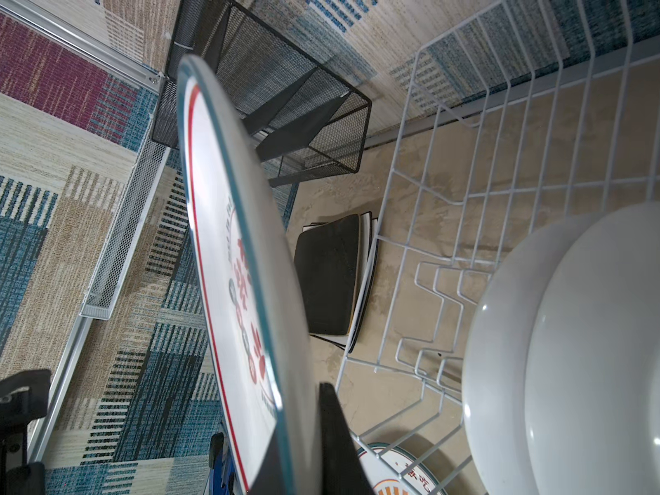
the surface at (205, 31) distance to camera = 39.4 centimetres
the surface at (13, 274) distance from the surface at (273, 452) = 76.4 centimetres
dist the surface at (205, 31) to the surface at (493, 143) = 43.3 centimetres
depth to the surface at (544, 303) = 14.7 centimetres
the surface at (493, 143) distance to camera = 38.6 centimetres
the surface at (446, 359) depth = 35.5 centimetres
